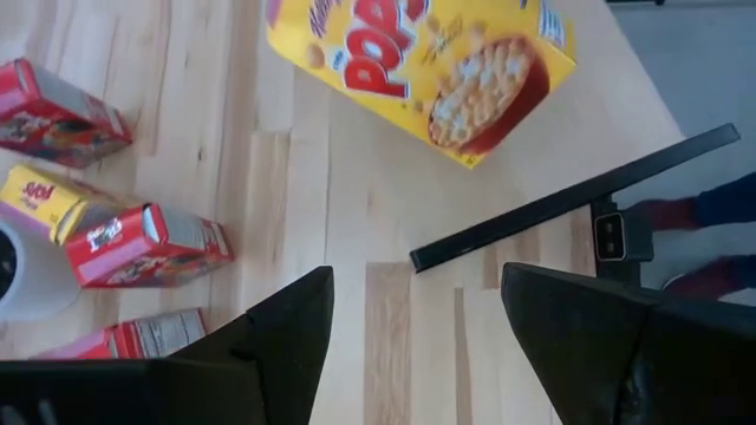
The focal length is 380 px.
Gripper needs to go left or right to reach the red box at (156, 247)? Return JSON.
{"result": "left"}
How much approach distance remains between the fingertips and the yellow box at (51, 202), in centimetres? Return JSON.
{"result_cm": 18.1}
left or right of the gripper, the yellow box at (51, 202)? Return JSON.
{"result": "left"}
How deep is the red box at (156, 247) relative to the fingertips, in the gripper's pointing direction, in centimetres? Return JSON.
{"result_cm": 16.8}
